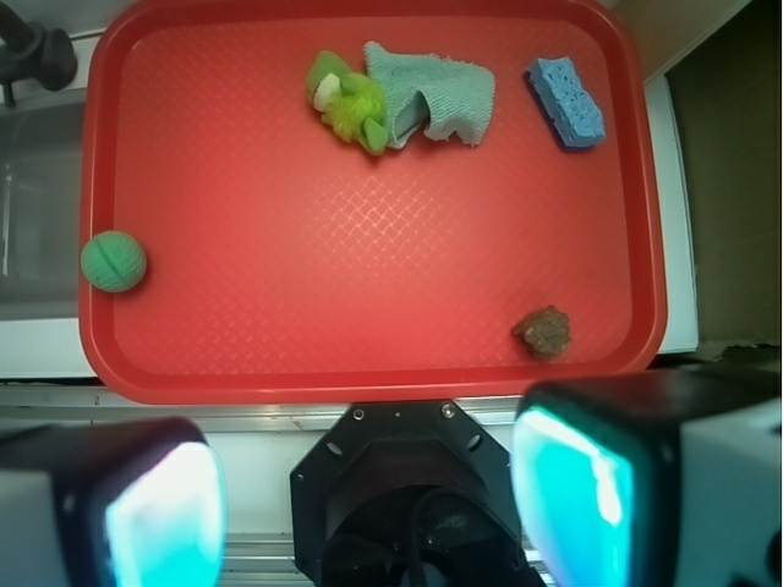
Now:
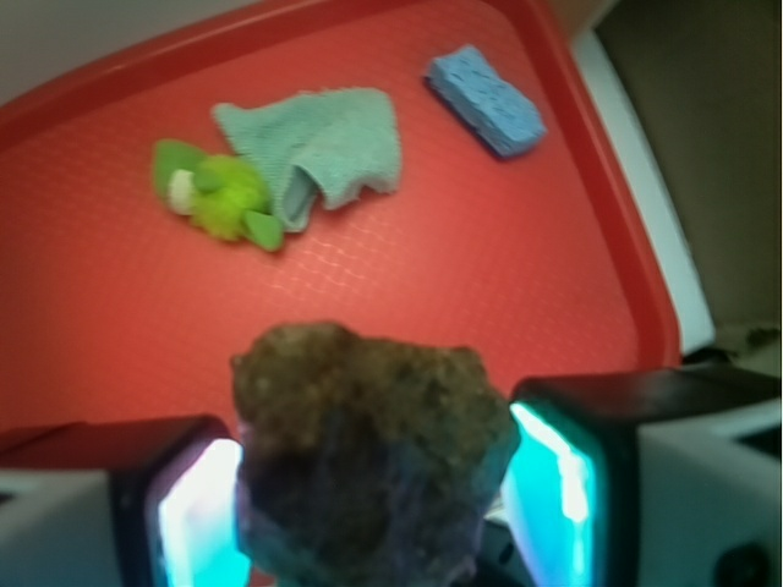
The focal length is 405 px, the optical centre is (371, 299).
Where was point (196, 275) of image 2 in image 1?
[310, 158]
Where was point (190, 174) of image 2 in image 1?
[337, 78]
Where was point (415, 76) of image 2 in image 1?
[518, 70]
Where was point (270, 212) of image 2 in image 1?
[384, 125]
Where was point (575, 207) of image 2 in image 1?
[611, 203]
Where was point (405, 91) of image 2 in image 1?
[508, 77]
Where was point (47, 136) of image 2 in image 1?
[234, 25]
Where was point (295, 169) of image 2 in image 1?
[415, 93]
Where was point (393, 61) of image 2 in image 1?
[505, 54]
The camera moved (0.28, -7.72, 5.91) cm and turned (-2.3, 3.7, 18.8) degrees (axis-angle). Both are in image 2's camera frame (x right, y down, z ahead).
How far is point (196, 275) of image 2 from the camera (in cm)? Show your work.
Same point in image 1: (310, 158)
Lens distortion: small
Corrected for the turn = (310, 158) rotated by (2.3, -3.7, -18.8) degrees = (236, 170)
Parallax in y = 170 - 275 = -105 px
Pixels from centre = 170 - 299 = -129 px
Depth = (focal length * move down - pixels from centre * move ahead) / parallax = (405 * (-7.72) - (-129) * 5.91) / (-105) = (-3126.6 - (-762.39)) / (-105) = -2364.21 / (-105) = 22.5 cm
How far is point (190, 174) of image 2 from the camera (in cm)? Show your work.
Same point in image 1: (337, 78)
Lens distortion: small
Corrected for the turn = (337, 78) rotated by (2.3, -3.7, -18.8) degrees = (235, 82)
Parallax in y = 82 - 174 = -92 px
Pixels from centre = 82 - 299 = -217 px
Depth = (focal length * move down - pixels from centre * move ahead) / parallax = (405 * (-7.72) - (-217) * 5.91) / (-92) = (-3126.6 - (-1282.47)) / (-92) = -1844.13 / (-92) = 20.0 cm
